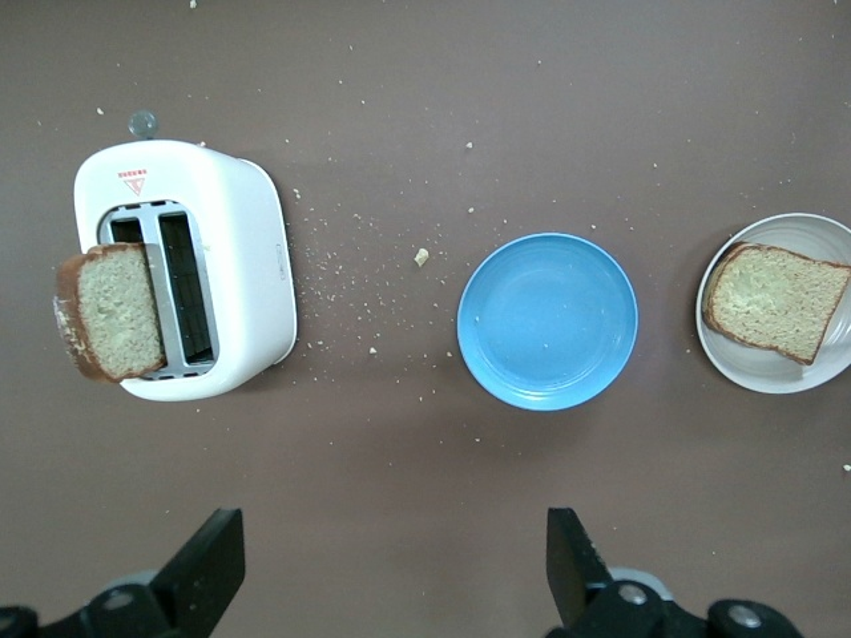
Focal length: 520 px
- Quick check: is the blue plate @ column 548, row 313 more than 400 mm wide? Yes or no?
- No
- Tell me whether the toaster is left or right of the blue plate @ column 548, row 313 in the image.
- Left
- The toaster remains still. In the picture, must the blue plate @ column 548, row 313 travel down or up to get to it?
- Up
